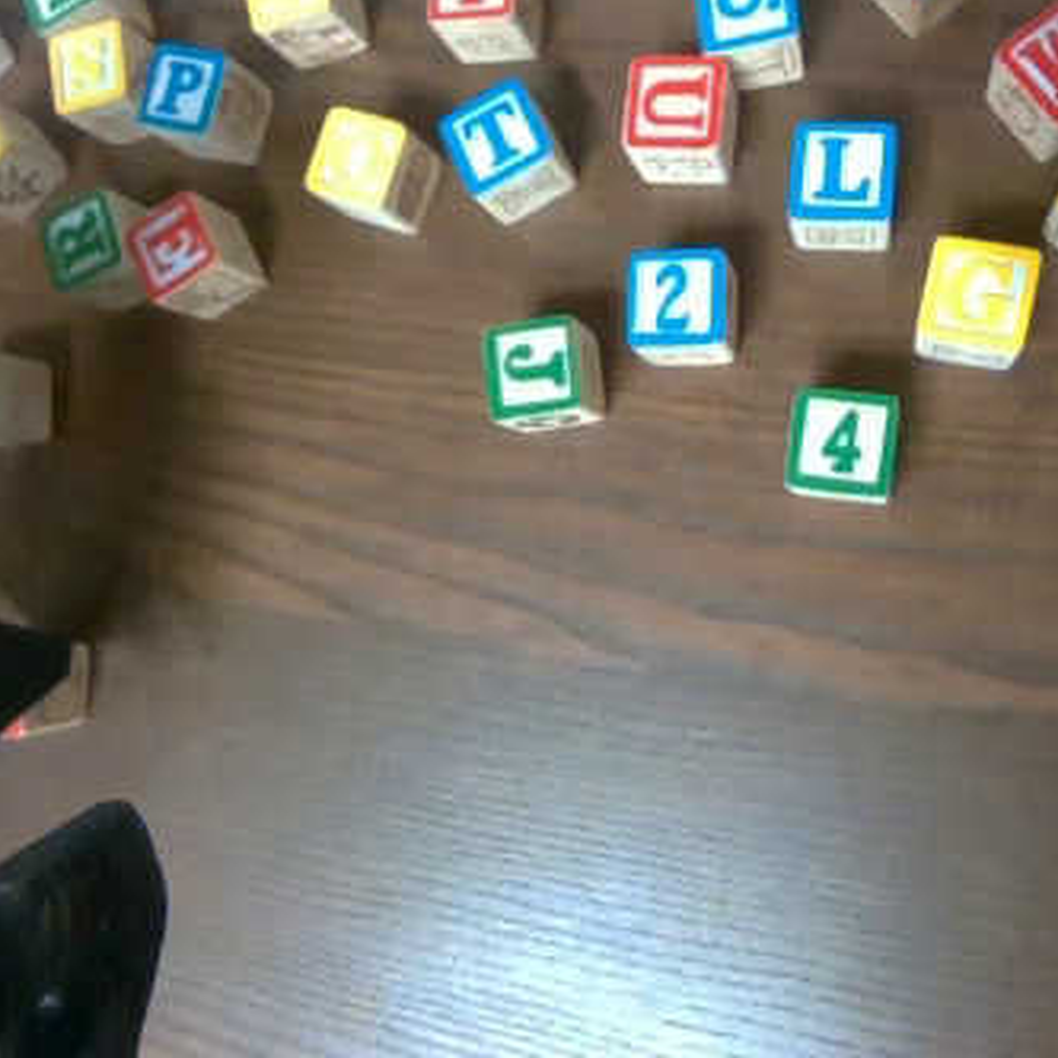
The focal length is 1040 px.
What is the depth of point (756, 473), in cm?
33.6
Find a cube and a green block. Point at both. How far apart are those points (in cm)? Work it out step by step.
Cube: pixel (842, 151), depth ≈ 30.8 cm
Green block: pixel (836, 466), depth ≈ 30.1 cm
Difference across the image ≈ 9.4 cm
Depth difference = 30.8 - 30.1 = 0.7 cm
Total distance = √(difference across the image² + depth difference²) = √(9.4² + 0.7²) = 9.4 cm
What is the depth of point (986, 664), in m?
0.317
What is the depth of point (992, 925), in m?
0.310
